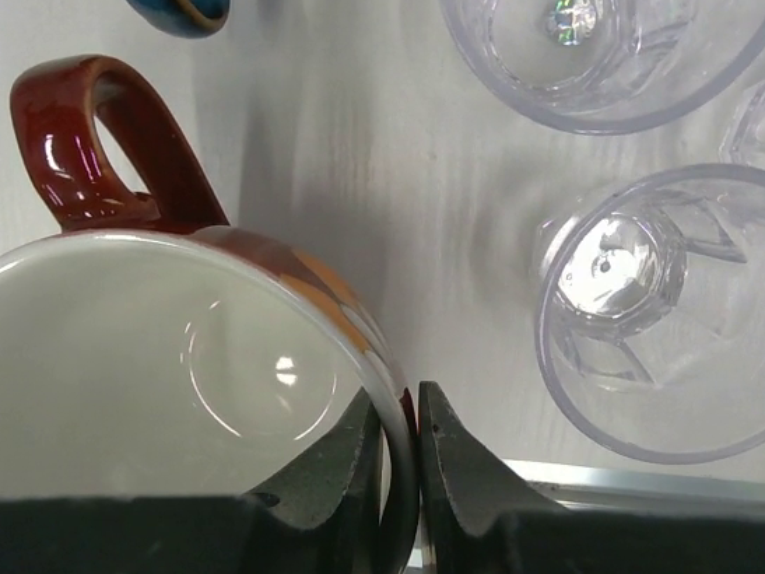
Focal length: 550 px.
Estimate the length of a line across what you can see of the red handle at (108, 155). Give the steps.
Physical size ≈ 3.3 cm
Endpoints: (38, 191), (175, 123)
Size in the image = √((175 - 38)² + (191 - 123)²) = 153 px
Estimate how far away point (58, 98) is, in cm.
10.0
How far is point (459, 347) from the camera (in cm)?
18.7
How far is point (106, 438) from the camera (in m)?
0.13
